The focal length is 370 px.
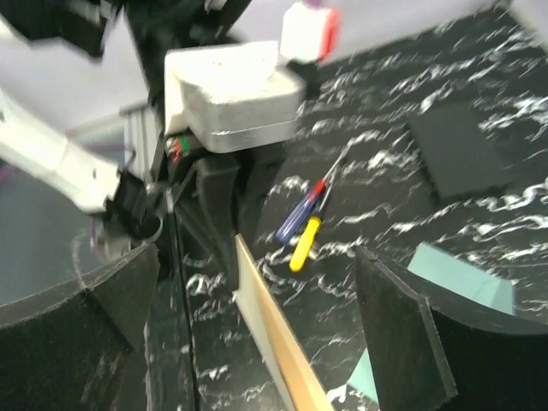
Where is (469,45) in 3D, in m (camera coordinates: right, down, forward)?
(0.364, -0.297, 0.689)

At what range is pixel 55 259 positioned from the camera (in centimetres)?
66.3

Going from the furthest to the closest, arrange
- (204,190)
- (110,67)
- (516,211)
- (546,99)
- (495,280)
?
1. (110,67)
2. (546,99)
3. (516,211)
4. (495,280)
5. (204,190)

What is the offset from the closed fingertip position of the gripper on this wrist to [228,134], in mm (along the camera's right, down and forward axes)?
(-10, -48, 1)

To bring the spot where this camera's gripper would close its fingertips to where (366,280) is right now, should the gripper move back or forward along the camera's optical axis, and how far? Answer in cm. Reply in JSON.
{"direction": "back", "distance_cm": 2.1}

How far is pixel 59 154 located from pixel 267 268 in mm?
321

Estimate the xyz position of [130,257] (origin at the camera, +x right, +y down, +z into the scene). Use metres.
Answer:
(-0.049, 0.018, 0.125)

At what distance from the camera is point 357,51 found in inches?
29.28

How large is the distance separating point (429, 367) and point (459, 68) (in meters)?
0.720

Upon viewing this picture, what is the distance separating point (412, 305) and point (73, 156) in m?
0.490

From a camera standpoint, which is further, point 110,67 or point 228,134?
point 110,67

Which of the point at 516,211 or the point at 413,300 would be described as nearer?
the point at 413,300

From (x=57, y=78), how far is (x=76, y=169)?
34.1 cm

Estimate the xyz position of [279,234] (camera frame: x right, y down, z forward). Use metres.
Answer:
(0.009, 0.045, 0.576)

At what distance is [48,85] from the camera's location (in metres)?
0.712

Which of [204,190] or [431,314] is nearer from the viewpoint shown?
[431,314]

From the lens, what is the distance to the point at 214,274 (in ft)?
1.904

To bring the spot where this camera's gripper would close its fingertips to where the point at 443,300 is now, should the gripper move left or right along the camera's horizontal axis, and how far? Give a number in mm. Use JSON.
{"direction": "right", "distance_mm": 48}

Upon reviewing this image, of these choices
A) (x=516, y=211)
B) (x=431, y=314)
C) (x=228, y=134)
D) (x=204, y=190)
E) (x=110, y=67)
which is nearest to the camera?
(x=431, y=314)

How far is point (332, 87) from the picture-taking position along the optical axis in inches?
28.02

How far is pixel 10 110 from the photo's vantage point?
16.28 inches

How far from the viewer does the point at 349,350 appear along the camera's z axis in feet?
1.596

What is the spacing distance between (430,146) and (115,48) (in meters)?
0.579

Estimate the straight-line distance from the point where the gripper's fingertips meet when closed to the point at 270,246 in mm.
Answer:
436

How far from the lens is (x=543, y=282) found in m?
0.476

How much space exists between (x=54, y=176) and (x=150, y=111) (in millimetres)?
370

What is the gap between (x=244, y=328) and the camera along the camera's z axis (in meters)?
0.531
